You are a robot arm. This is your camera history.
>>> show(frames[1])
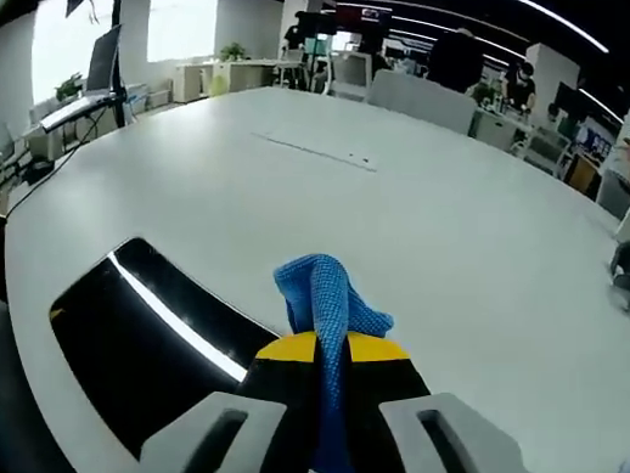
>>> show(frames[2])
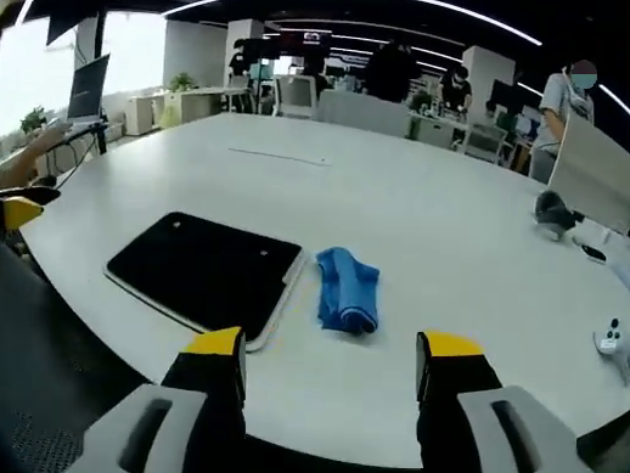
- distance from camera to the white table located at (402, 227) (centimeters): 40.7
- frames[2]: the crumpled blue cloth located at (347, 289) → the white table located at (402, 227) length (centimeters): 21.4
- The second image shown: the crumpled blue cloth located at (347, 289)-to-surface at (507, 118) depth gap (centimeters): 237.1
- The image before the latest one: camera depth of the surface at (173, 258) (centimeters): 24.2
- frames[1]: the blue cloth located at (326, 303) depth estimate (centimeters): 11.1
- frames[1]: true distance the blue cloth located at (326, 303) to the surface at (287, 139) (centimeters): 48.8
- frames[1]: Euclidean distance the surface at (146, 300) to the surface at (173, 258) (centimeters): 6.0
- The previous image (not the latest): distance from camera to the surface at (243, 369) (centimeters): 16.5
